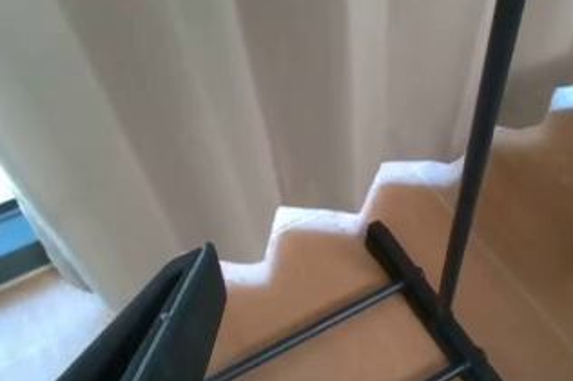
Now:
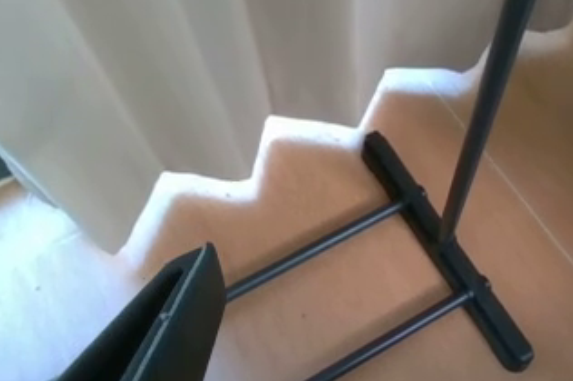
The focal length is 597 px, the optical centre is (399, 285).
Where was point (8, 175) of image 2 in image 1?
[46, 262]
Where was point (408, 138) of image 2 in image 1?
[406, 227]
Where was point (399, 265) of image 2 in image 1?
[400, 340]
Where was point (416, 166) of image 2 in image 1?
[414, 251]
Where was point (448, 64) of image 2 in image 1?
[438, 156]
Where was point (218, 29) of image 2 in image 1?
[240, 133]
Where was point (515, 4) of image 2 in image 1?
[487, 101]
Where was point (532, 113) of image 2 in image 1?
[519, 203]
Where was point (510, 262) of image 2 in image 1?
[504, 335]
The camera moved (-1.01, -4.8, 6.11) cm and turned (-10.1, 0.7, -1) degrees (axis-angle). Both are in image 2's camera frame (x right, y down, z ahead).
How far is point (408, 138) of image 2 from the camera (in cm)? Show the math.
Match in image 1: (406, 227)
Lens distortion: small
Without the rotation = (406, 227) rotated by (10.1, -0.7, 1) degrees = (401, 118)
Shift in y = 118 - 138 = -20 px
Pixels from centre = 118 - 285 = -167 px
Depth = (focal length * move down - pixels from centre * move ahead) / shift = (597 * (-4.8) - (-167) * 6.11) / (-20) = (-2865.6 - (-1020.37)) / (-20) = -1845.23 / (-20) = 92.3 cm
